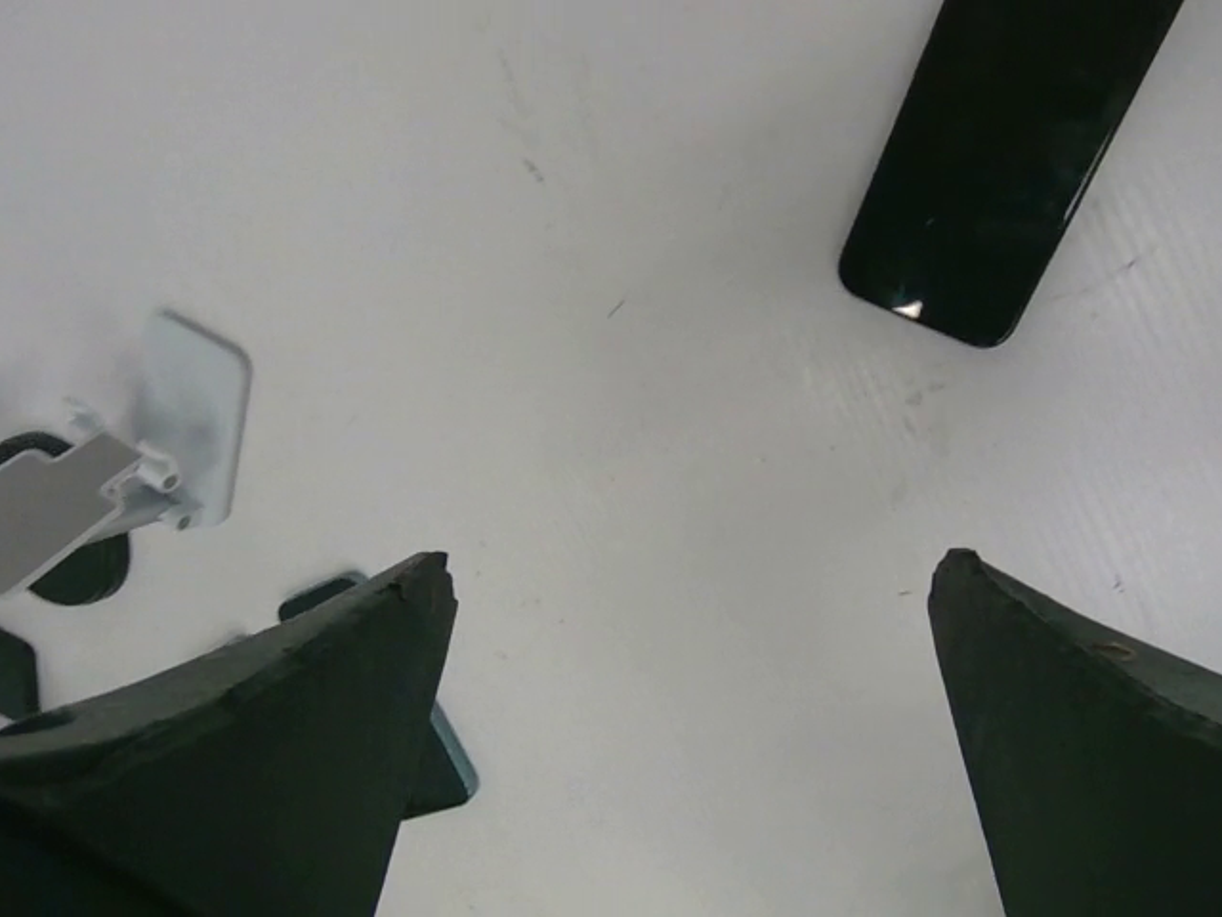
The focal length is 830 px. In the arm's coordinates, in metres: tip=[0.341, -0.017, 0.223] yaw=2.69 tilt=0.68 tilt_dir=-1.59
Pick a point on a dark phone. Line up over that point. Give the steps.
Dark phone: at (1033, 65)
Where the gripper would land: (863, 381)
Offset right in the picture ≈ 0.055 m
Offset up in the picture ≈ 0.113 m
Picture right, in the arm's axes = (cos(yaw), sin(yaw)) = (cos(2.69), sin(2.69)) = (-0.900, 0.436)
Picture up, in the arm's axes = (-sin(yaw), cos(yaw)) = (-0.436, -0.900)
Move = offset right * picture right + offset up * picture up = 0.055 * (-0.900, 0.436) + 0.113 * (-0.436, -0.900) = (-0.099, -0.078) m
Goal = tip + move = (0.341, -0.017) + (-0.099, -0.078) = (0.242, -0.095) m
Distance to move = sqrt((-0.099)^2 + (-0.078)^2) = 0.126 m
Lined up to begin with (within 0.02 m)? 0.126 >= 0.02, so no
